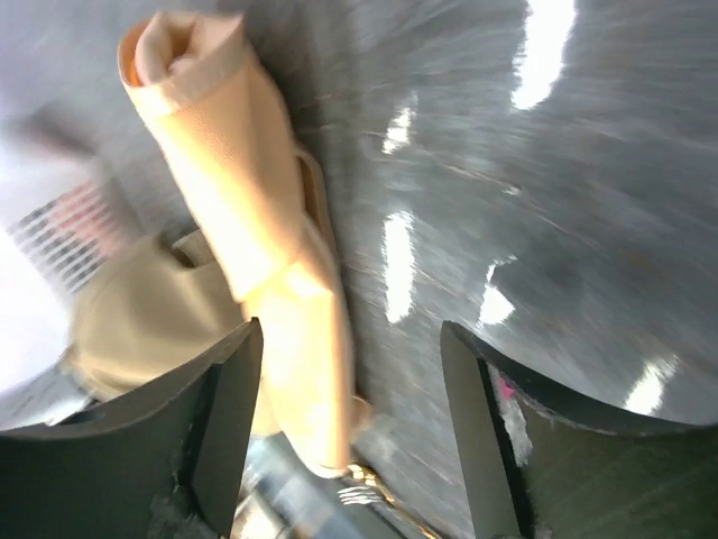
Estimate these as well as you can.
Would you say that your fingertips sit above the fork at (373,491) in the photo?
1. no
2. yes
2
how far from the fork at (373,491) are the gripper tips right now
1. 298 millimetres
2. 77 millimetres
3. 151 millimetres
1
